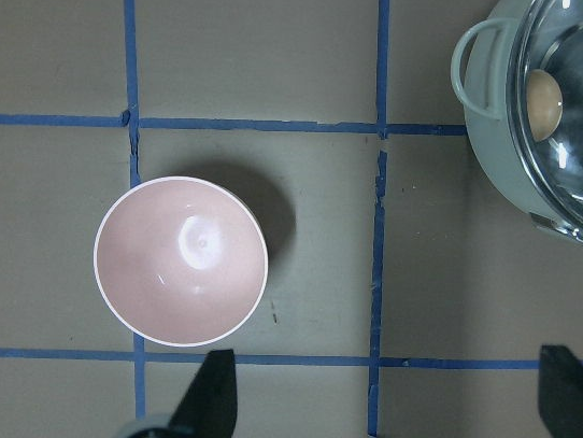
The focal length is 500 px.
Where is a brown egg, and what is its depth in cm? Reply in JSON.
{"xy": [543, 94], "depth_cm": 40.0}
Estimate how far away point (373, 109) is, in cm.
47.7
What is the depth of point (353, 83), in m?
0.474
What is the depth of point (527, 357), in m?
0.509
